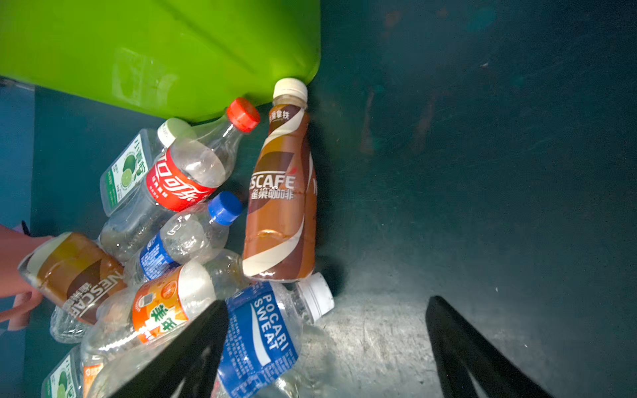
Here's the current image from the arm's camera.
**If I'm looking through this camera, how far away is pixel column 330, row 337?
[a] 73.1 cm
[b] 10.6 cm
[c] 38.4 cm
[d] 20.1 cm**
[d] 20.1 cm

**I'm trying to figure out if pixel column 260, row 378 or pixel column 461, row 142 is closer to the camera. Which?
[a] pixel column 461, row 142
[b] pixel column 260, row 378**
[b] pixel column 260, row 378

**Is the brown Nescafe bottle located at column 282, row 206 less than 40 cm away from where the picture was taken?
[a] Yes
[b] No**
[a] Yes

**Would you say pixel column 376, row 207 or the blue-label Pocari Sweat bottle located at column 262, row 331 is farther from the camera?
[a] pixel column 376, row 207
[b] the blue-label Pocari Sweat bottle located at column 262, row 331**
[a] pixel column 376, row 207

